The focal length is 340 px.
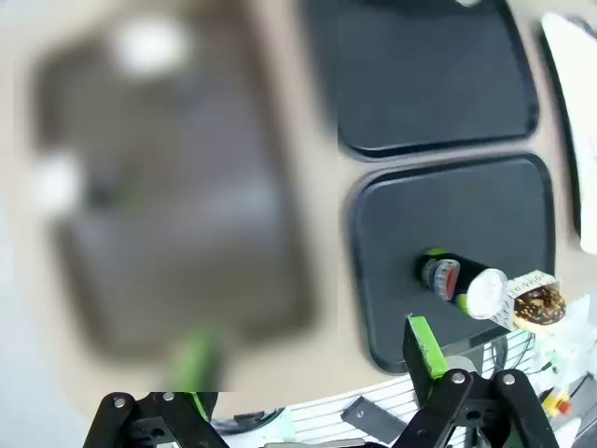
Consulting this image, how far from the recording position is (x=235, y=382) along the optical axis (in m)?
0.39

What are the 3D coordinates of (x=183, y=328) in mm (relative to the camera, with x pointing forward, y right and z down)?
(368, -134, 116)

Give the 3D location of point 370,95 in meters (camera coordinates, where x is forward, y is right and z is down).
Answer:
(0.364, 0.084, -0.153)

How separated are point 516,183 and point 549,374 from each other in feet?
1.94

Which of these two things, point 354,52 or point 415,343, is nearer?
point 415,343

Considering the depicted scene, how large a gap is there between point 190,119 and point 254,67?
0.293 ft

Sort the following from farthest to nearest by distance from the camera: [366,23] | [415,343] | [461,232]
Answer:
[461,232]
[366,23]
[415,343]

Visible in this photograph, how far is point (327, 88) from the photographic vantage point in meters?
0.36

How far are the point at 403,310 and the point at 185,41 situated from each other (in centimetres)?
41.4

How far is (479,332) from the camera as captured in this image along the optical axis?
0.43 m

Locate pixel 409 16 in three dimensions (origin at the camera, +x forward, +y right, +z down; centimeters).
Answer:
(35.7, 14.2, -27.1)

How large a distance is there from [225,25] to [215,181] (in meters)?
0.18

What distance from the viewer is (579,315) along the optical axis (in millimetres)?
622

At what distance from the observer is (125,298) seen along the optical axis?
1.161 feet

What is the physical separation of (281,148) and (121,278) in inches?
9.21

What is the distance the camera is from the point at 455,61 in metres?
0.37

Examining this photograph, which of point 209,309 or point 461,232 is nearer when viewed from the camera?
point 209,309

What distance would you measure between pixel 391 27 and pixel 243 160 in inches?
9.68

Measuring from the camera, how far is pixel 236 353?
38.0cm

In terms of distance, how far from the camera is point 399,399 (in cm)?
60.1

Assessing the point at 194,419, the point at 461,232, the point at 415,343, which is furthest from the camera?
the point at 461,232

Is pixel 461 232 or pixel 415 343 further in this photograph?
pixel 461 232

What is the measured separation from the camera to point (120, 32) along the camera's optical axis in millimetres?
309
